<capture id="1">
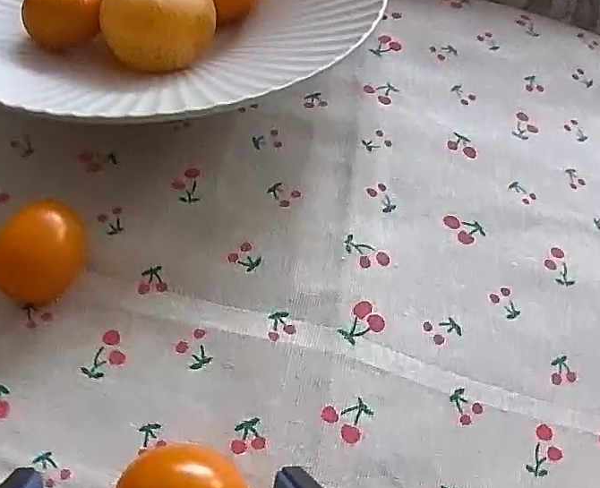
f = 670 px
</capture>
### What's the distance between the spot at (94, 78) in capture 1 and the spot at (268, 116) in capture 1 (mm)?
76 mm

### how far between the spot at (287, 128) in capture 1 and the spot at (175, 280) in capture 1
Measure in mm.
89 mm

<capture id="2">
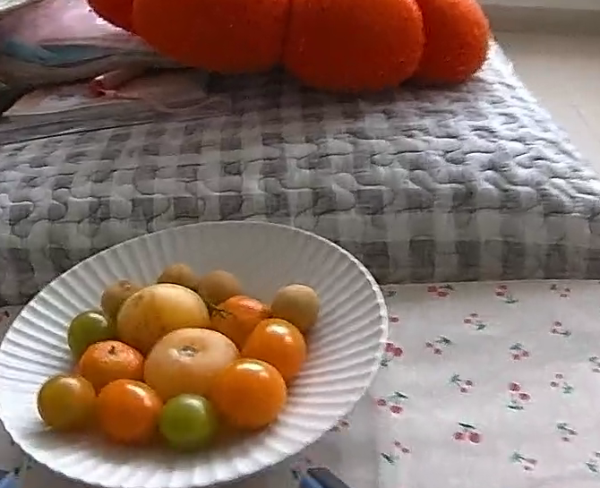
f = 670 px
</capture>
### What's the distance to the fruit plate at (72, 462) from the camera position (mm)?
279 mm

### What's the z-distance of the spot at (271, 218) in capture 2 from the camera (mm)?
431 mm

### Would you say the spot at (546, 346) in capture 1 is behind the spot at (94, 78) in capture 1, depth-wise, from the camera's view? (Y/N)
N

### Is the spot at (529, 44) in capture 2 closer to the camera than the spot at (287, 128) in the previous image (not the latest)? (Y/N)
N

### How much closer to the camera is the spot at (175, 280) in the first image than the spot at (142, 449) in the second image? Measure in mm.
65 mm

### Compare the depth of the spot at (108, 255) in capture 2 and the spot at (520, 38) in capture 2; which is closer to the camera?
the spot at (108, 255) in capture 2

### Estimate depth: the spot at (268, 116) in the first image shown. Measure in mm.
286 mm

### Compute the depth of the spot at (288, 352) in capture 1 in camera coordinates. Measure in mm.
217 mm

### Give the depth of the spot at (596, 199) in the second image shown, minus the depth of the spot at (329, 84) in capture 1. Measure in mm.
126 mm

